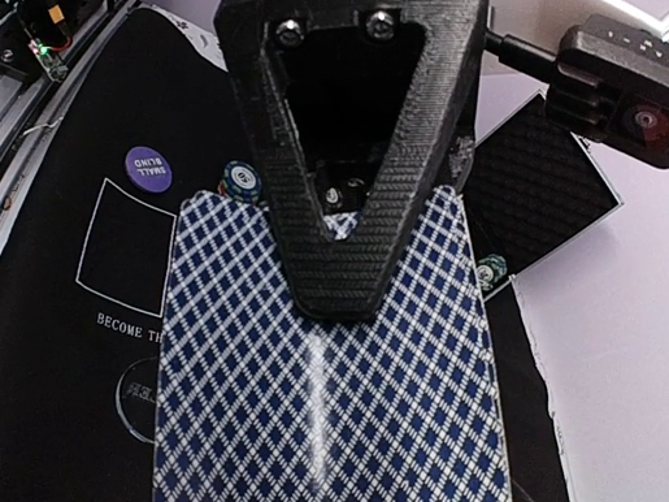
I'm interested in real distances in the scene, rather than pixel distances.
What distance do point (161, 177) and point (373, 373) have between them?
1.094 feet

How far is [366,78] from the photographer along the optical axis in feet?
0.340

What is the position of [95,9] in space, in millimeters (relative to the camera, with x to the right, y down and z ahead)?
(-283, -281, 415)

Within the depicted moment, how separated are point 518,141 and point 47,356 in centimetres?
62.1

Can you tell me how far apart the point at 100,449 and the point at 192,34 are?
1.642ft

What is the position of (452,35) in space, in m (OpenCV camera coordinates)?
(0.025, -0.045, 0.083)

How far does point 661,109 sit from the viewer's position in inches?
3.82

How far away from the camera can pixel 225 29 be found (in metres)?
0.095

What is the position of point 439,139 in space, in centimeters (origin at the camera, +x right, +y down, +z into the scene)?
(2.1, -2.2, 8.4)

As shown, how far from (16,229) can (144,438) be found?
157 millimetres

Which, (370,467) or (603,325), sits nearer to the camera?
(370,467)

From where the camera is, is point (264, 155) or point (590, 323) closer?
point (264, 155)

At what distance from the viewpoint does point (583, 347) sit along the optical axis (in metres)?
0.600

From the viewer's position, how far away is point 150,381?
0.266m

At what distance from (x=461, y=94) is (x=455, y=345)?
0.051 meters

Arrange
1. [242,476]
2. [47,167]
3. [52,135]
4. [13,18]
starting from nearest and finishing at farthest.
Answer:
[242,476] → [47,167] → [52,135] → [13,18]

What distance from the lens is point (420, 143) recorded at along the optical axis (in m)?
0.084

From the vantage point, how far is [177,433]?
0.068 m

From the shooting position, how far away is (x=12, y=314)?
210 millimetres

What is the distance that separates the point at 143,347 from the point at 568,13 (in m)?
0.299

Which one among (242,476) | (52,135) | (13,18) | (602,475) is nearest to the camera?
(242,476)

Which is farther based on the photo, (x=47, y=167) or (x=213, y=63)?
(x=213, y=63)

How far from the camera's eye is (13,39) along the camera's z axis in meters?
0.307
